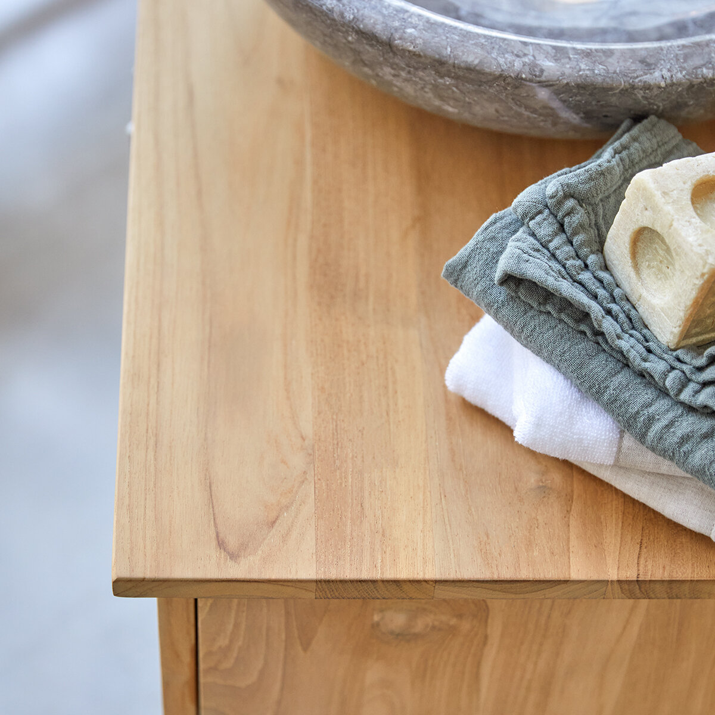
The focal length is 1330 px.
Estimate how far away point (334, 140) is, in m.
0.980
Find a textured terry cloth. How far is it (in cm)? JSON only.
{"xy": [541, 403], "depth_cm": 79.7}
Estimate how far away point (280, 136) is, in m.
0.983
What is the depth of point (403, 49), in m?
0.847
